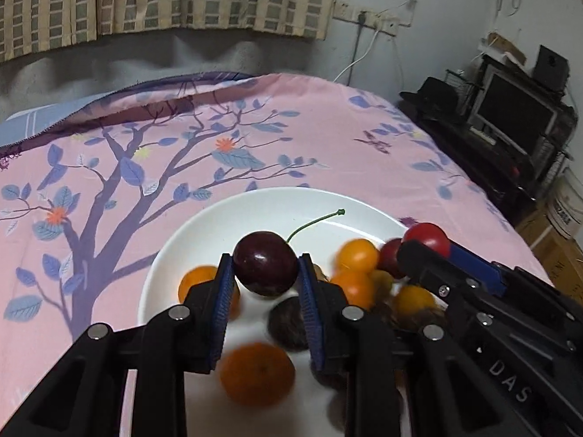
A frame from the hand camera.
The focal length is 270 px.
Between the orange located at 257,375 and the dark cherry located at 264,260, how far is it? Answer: approximately 7.2cm
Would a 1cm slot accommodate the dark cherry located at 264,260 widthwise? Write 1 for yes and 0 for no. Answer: 0
